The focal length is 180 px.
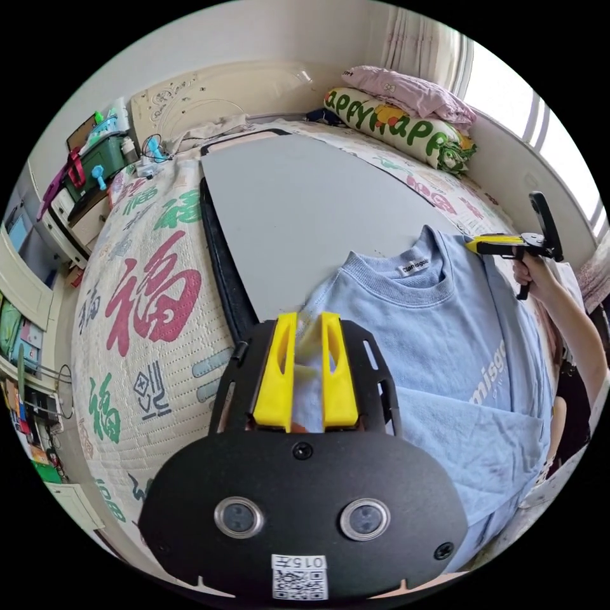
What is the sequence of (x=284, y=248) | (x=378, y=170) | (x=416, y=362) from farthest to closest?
(x=378, y=170)
(x=284, y=248)
(x=416, y=362)

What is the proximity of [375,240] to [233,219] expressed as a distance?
0.29 metres

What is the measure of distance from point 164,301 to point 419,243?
0.50 metres

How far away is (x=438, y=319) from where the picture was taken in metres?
0.24

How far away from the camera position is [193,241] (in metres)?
0.32

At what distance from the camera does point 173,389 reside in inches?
7.73

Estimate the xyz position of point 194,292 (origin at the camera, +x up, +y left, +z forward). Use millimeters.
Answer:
(32, 190, 266)

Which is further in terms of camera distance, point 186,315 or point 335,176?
point 335,176

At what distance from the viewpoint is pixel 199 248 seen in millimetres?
310

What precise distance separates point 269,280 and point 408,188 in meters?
0.56

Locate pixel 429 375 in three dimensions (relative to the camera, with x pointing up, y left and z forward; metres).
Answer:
(-0.090, -0.172, 0.205)

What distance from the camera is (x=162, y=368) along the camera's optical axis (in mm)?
207

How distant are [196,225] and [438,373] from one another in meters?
0.55

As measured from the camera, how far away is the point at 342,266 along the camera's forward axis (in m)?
0.26

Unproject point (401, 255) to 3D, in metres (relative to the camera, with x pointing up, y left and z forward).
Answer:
(0.099, -0.170, 0.282)

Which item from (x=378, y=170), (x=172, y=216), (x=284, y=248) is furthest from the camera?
(x=378, y=170)

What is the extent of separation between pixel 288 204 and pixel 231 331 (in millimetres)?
290

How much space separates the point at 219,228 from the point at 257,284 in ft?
0.59

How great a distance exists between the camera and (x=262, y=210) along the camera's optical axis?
0.34 metres

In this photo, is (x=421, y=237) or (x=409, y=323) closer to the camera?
(x=409, y=323)

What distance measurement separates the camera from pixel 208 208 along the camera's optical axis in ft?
1.19

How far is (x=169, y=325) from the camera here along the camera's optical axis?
0.24 m
